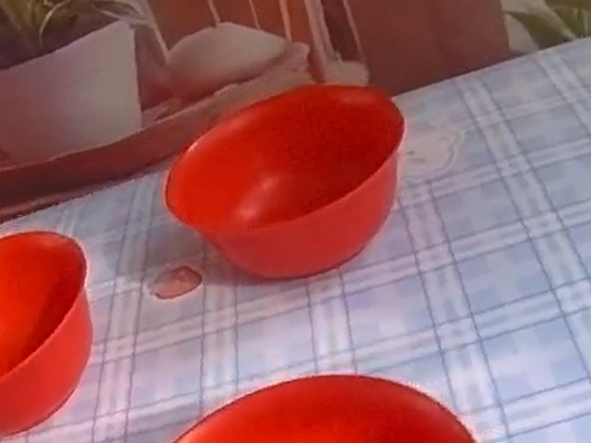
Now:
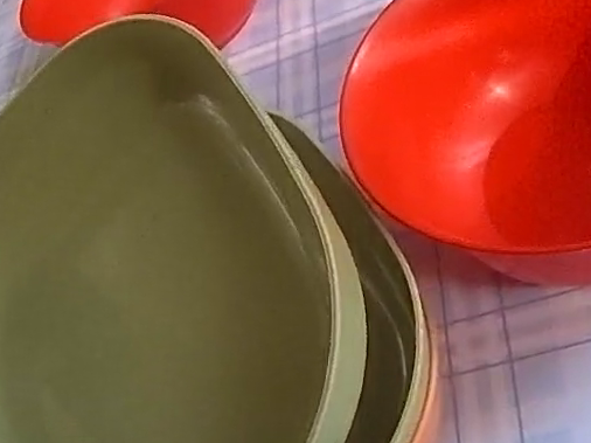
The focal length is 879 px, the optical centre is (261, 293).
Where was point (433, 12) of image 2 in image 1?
out of view
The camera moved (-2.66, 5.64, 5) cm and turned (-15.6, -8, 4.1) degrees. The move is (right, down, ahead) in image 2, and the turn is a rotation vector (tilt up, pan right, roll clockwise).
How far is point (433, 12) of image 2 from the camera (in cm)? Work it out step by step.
Match in image 1: out of view, so can't triangulate
Depth ≈ 24.5 cm
